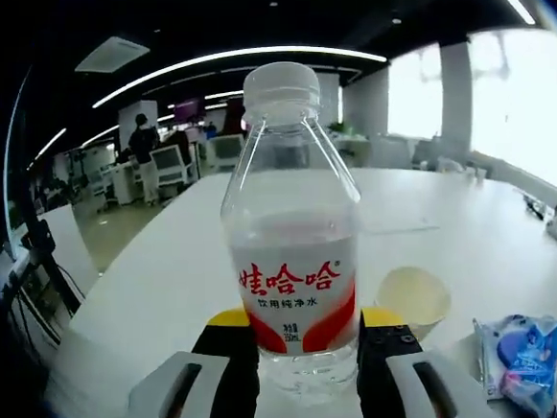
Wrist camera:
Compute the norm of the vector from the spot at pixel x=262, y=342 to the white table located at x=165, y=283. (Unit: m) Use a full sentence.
The segment joining the spot at pixel x=262, y=342 and the white table located at x=165, y=283 has a length of 0.266m.
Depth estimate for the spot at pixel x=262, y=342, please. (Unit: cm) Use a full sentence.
Relative to the camera, the spot at pixel x=262, y=342 sits at a depth of 7.6cm.
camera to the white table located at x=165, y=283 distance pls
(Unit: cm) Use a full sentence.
The white table located at x=165, y=283 sits 27.0cm from the camera.
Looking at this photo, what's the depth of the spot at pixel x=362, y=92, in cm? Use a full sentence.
Looking through the camera, the spot at pixel x=362, y=92 is about 486.8cm away.
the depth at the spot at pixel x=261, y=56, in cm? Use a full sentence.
In camera coordinates, the spot at pixel x=261, y=56 has a depth of 373.2cm.
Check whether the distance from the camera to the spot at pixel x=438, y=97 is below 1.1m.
No.
